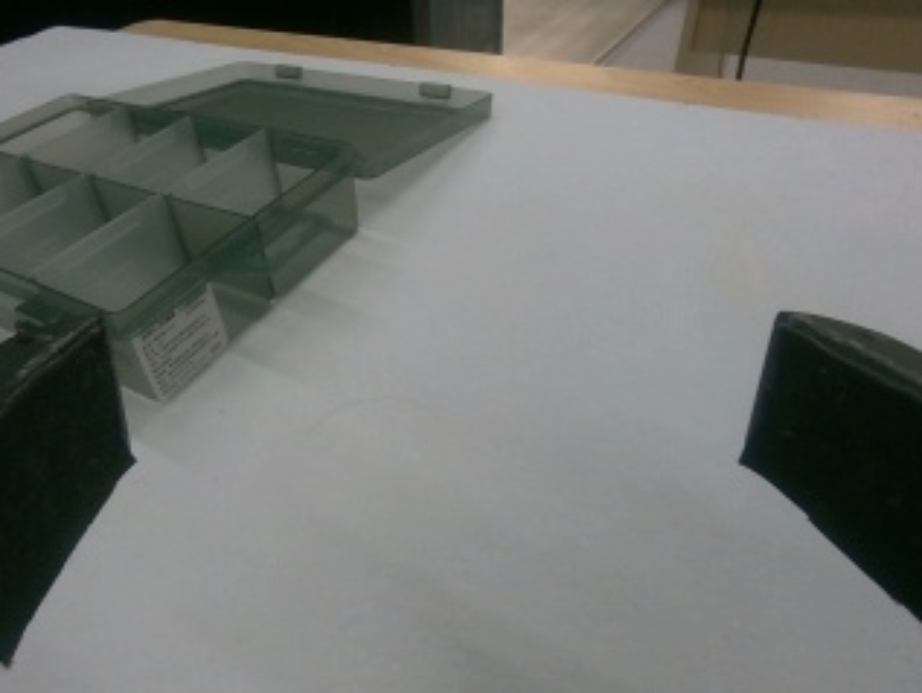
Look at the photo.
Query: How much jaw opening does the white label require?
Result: 3.4 cm
